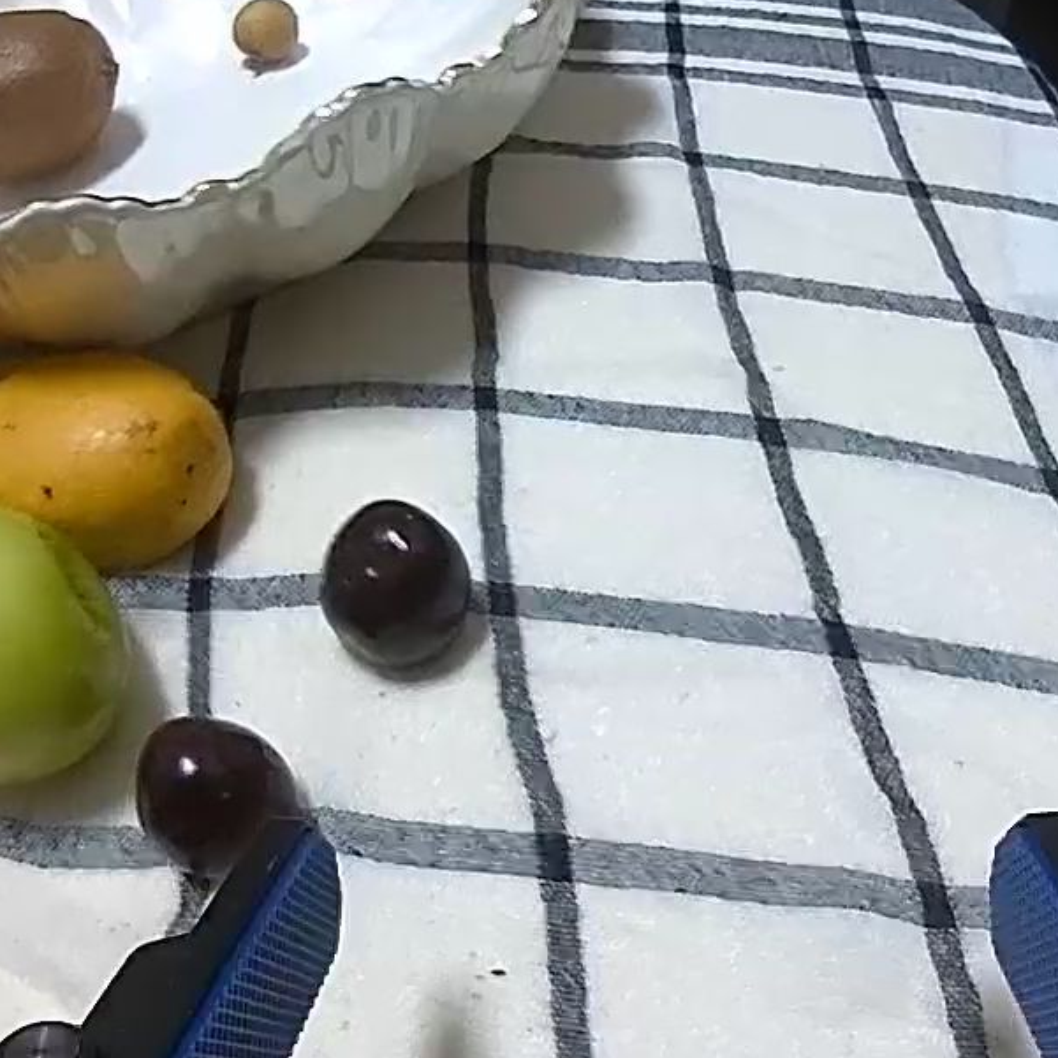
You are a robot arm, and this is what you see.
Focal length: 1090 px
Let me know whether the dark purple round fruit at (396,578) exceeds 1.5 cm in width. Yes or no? yes
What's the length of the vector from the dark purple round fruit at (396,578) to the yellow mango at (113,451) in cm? 6.3
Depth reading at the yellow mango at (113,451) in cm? 18.6
